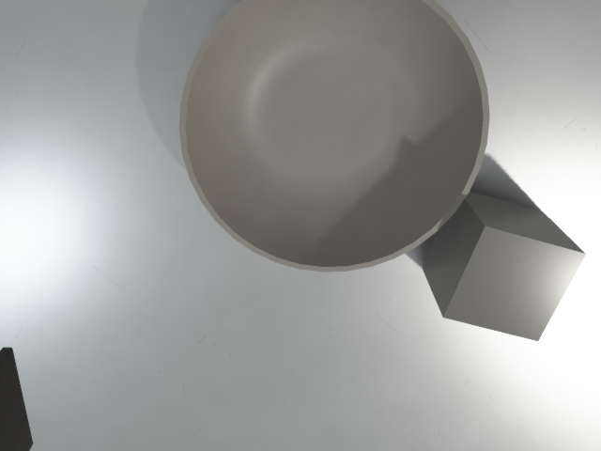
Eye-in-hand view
So how far away from us is the block at <500, 266> in this picture?
A. 41.3 cm
B. 60.5 cm
C. 28.2 cm

C.

Depth to the bowl at <333, 127>, please.
A. 18.4 cm
B. 11.2 cm
C. 30.3 cm
D. 49.8 cm

C.

If I'm looking through this camera, how far away is the spot at pixel <183, 81>?
A. 14.2 cm
B. 20.5 cm
C. 42.8 cm
D. 29.6 cm

D.

Work out how far the spot at pixel <192, 310> is from the camera's viewpoint.
A. 73.2 cm
B. 35.2 cm
C. 8.1 cm
D. 16.9 cm

B.

Estimate how far the bowl at <333, 127> lies from the block at <500, 266> in the physical scene.
A. 82.4 cm
B. 10.8 cm
C. 41.9 cm
D. 21.3 cm

B.

Work out whether the spot at pixel <382, 441> or the spot at pixel <414, 45> is the more distant one.
A. the spot at pixel <414, 45>
B. the spot at pixel <382, 441>

B.

